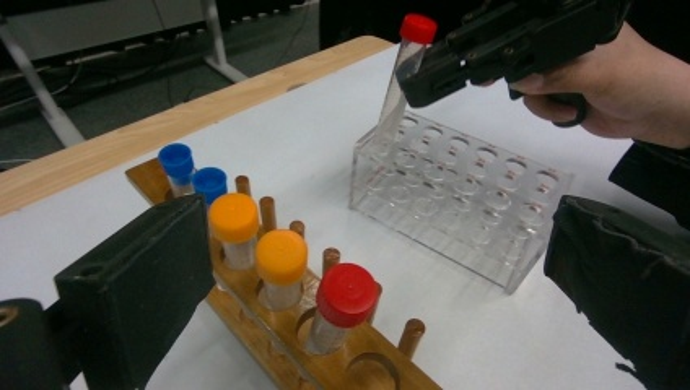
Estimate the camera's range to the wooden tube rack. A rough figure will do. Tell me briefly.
Looks like 15 cm.
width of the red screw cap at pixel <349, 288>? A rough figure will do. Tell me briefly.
2 cm, roughly.
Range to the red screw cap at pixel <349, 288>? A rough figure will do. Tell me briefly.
Approximately 12 cm.
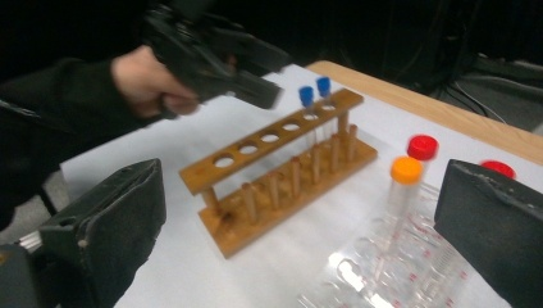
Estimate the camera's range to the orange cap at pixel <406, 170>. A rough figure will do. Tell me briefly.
Looks like 20 cm.
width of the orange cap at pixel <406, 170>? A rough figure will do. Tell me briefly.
2 cm, roughly.
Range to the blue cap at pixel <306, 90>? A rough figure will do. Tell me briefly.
Approximately 31 cm.
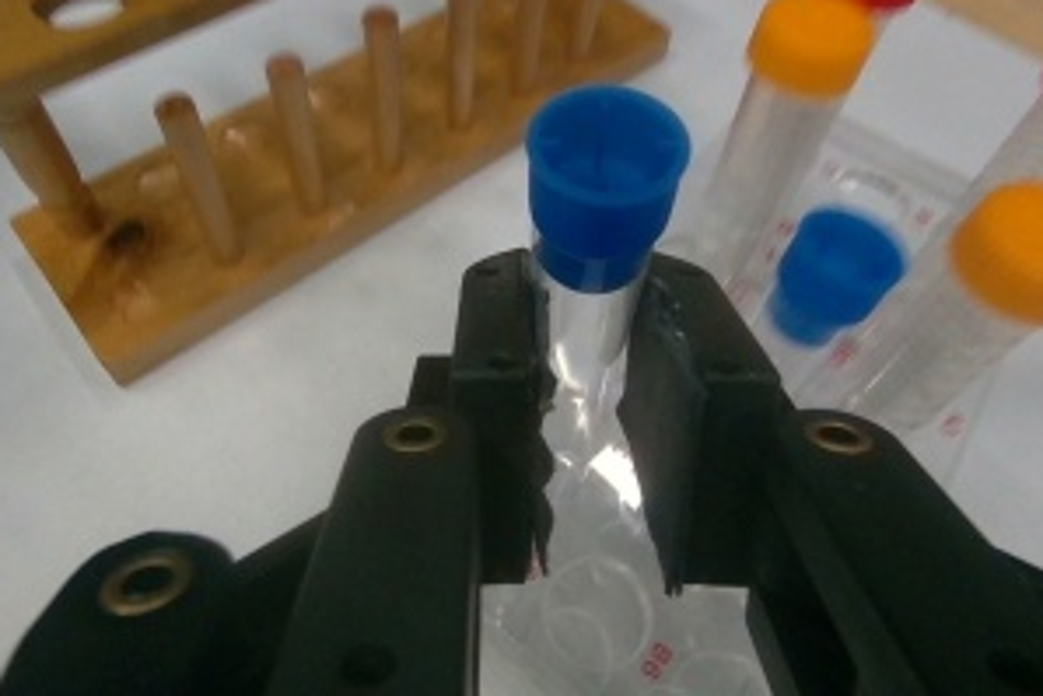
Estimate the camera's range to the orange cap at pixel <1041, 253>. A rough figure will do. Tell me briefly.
Looks like 11 cm.
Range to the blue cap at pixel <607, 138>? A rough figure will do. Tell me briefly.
Approximately 7 cm.
